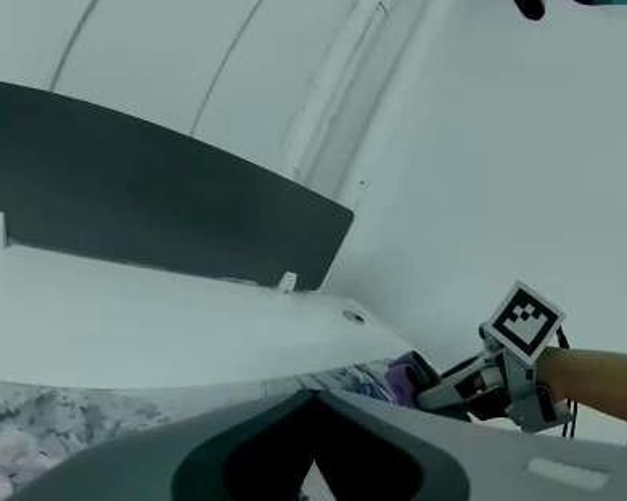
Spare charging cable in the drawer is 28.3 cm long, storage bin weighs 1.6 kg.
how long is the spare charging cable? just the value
28.3 cm
the depth at the point @ (401, 379) (cm)? Just the number.
27.0
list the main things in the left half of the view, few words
Dark panel, white surface, mottled patterned material
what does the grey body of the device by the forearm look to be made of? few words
Hard plastic
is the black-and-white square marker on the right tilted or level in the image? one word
Tilted
